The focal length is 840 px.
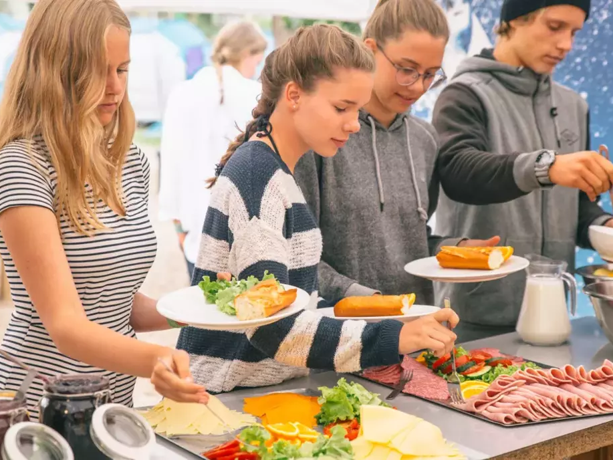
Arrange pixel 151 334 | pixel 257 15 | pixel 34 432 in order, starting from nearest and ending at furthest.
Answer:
pixel 34 432 < pixel 257 15 < pixel 151 334

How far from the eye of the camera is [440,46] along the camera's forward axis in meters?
2.44

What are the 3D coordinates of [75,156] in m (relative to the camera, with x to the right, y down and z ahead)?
(-0.49, -0.15, 1.78)

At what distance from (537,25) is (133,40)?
2.76 meters

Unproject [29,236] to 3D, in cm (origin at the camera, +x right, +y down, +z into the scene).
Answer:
(-53, 1, 161)

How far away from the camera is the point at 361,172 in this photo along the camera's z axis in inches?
97.3

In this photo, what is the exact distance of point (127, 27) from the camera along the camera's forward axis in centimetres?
180

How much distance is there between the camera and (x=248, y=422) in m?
1.79

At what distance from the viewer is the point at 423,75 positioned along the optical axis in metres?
2.44

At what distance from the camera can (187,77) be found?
5.32 metres

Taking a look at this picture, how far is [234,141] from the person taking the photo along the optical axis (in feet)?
6.97

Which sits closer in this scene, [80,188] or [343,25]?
[80,188]

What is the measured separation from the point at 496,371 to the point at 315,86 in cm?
86

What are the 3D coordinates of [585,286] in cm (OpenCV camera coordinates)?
(82, 17, 247)

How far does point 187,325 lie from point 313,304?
1.17 feet

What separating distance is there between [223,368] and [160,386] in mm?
594

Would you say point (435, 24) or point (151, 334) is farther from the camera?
point (151, 334)

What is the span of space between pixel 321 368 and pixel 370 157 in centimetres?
78

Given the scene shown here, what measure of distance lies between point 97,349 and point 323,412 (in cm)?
53

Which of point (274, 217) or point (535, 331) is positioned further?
point (535, 331)

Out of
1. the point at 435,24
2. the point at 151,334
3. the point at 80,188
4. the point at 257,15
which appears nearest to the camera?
the point at 80,188

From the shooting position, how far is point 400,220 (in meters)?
2.55

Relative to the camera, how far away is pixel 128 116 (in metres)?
1.97
